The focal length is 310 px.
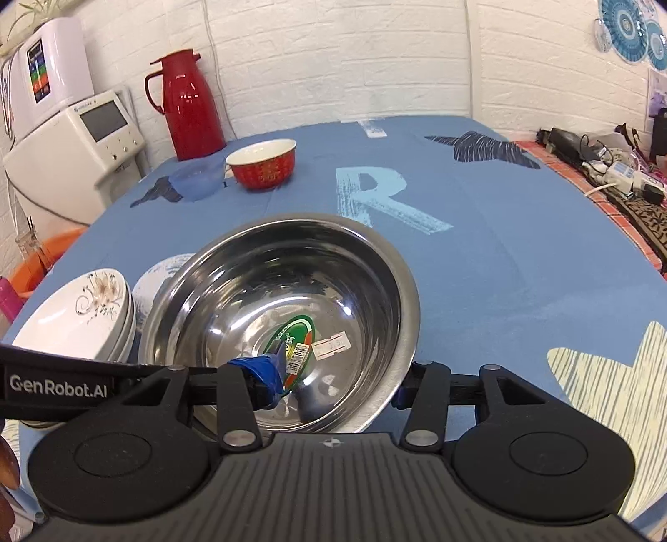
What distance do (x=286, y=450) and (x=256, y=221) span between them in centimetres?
13.9

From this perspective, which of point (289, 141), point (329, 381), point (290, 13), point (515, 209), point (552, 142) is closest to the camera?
point (329, 381)

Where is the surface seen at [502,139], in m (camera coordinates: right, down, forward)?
(0.351, -0.276, 0.536)

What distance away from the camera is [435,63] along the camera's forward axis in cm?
65.3

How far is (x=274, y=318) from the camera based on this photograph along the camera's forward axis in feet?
0.572

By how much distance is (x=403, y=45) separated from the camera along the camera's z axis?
629mm

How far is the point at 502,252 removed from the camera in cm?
26.4

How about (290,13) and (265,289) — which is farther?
(290,13)

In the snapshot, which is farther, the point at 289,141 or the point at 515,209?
the point at 289,141

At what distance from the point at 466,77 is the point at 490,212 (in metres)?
0.607

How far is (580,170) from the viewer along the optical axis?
580mm

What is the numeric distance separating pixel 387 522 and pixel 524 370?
0.181 meters

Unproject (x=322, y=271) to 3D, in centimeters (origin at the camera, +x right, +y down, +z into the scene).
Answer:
(-0.6, 0.0, 17.1)

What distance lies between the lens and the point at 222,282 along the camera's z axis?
0.561 ft

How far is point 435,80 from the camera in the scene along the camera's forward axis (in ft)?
2.244

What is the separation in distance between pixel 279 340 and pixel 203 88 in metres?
0.746

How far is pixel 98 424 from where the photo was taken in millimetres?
48

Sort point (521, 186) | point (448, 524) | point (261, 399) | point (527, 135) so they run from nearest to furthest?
point (448, 524) < point (261, 399) < point (521, 186) < point (527, 135)

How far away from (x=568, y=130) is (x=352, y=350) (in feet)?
3.526

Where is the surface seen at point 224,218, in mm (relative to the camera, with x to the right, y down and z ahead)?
(-143, -70, 390)

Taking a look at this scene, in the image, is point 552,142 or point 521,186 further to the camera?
point 552,142

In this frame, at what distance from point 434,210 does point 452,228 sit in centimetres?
4.0

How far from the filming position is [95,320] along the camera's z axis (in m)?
0.232
